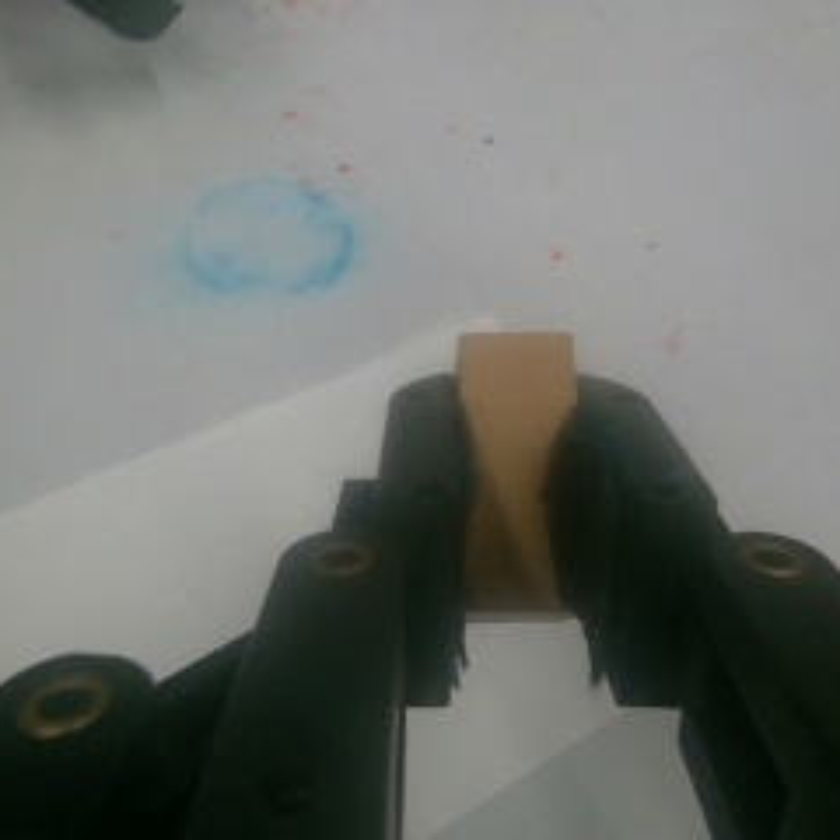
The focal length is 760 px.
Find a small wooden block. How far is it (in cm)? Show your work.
Position in the image: (516, 365)
Opposite edges: (518, 334), (518, 617)
Apparent size = 617 - 334 = 283 px
Real size ≈ 3.5 cm
Depth = focal length * real size / apparent size = 760 * 3.5 / 283 = 9.4 cm
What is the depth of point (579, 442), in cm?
9.0
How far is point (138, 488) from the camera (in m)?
0.180
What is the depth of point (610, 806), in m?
0.159
